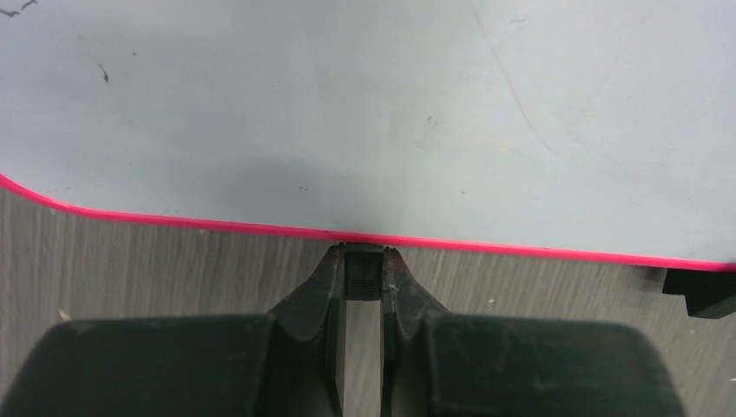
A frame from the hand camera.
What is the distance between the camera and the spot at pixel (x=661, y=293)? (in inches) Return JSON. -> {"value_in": 6.8}
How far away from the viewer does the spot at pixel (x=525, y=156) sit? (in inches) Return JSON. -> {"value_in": 6.0}
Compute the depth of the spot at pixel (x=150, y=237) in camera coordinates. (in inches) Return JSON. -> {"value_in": 6.2}
